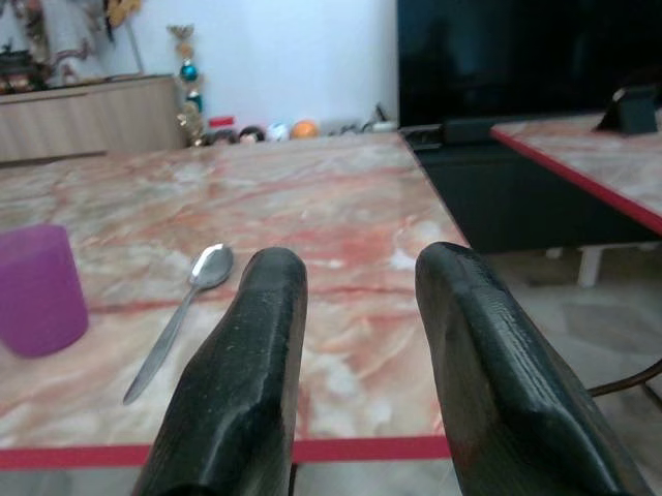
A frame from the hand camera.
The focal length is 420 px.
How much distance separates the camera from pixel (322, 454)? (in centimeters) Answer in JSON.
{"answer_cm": 21.6}
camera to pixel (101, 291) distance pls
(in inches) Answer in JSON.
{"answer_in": 14.9}
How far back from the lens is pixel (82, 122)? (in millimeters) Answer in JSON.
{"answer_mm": 1130}
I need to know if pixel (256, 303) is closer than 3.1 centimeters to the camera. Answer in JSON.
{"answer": false}
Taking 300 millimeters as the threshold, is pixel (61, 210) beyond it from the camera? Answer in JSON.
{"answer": true}
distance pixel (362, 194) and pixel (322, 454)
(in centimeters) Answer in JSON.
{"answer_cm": 39.4}
